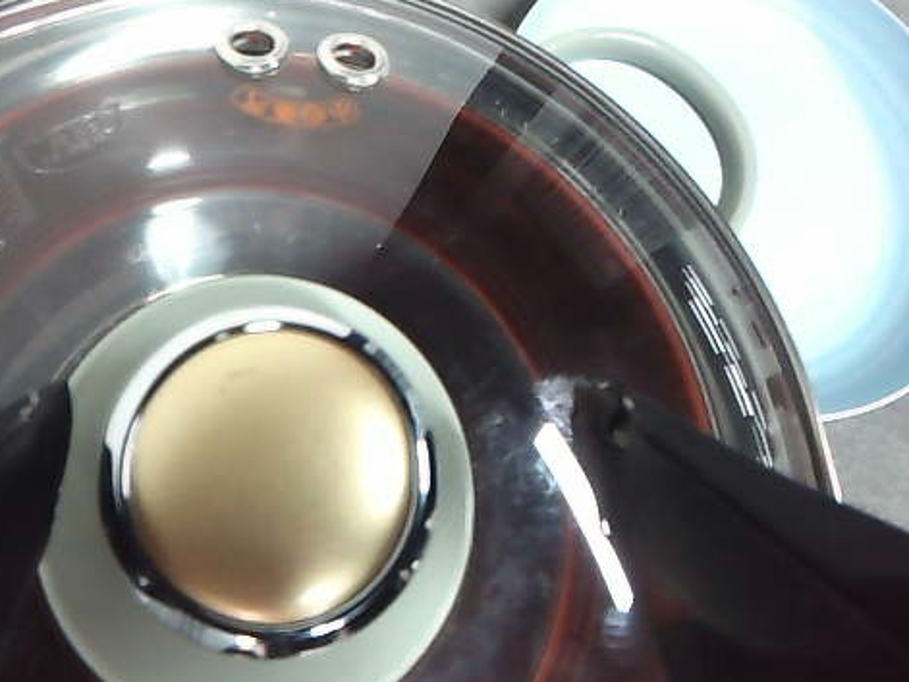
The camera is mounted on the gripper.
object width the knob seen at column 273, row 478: 0.039 m
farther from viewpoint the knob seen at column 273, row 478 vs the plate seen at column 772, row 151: The plate
